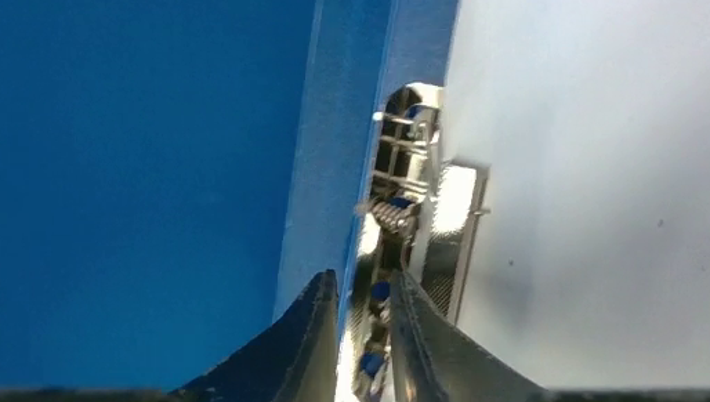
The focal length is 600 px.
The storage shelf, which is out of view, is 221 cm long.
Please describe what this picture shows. Two dark gripper fingers reach toward a shiny mechanism with bars and a coil, set between a blue surface on the left and a pale surface on the right.
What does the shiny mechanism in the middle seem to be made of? It seems to be made of metal.
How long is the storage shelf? 221 cm
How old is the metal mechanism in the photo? I can't tell its age from the photo.
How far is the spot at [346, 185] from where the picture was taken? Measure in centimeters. The estimated depth of the spot at [346, 185] from the camera is 15.9 centimetres.
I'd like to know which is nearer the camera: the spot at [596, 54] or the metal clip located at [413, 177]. Between the spot at [596, 54] and the metal clip located at [413, 177], the one more in the foreground is the spot at [596, 54].
